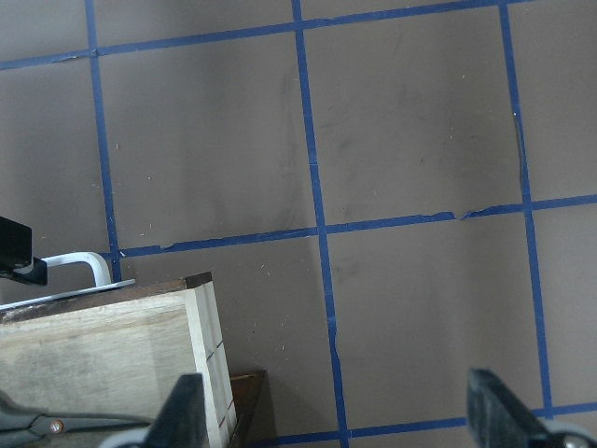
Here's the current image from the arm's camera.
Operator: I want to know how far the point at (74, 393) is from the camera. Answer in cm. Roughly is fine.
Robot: 38 centimeters.
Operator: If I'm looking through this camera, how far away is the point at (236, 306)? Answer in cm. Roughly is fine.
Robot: 50 centimeters.
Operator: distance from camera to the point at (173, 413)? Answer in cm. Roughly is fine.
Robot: 12 centimeters.
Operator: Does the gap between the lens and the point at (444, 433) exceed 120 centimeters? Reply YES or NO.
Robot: NO.
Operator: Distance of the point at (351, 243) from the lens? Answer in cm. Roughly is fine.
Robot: 50 centimeters.
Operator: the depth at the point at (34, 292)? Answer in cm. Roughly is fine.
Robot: 50 centimeters.
